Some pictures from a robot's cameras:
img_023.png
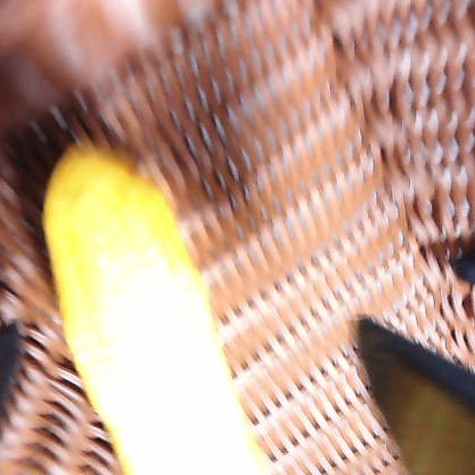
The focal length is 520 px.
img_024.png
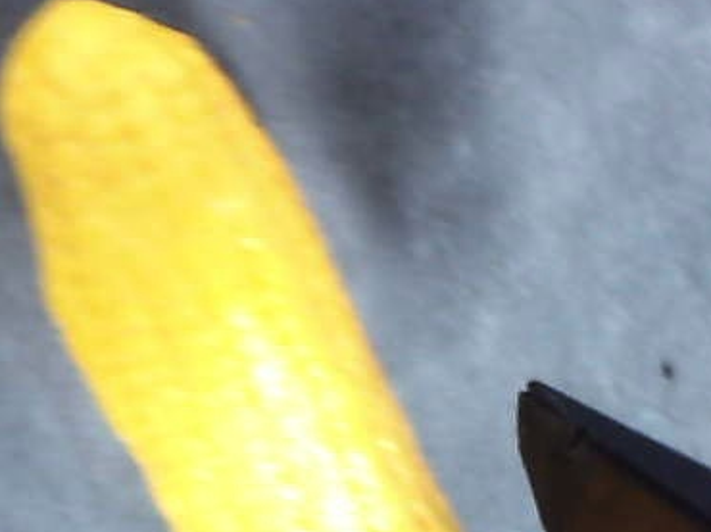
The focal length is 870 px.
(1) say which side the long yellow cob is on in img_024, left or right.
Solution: left
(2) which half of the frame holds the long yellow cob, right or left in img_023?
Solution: left
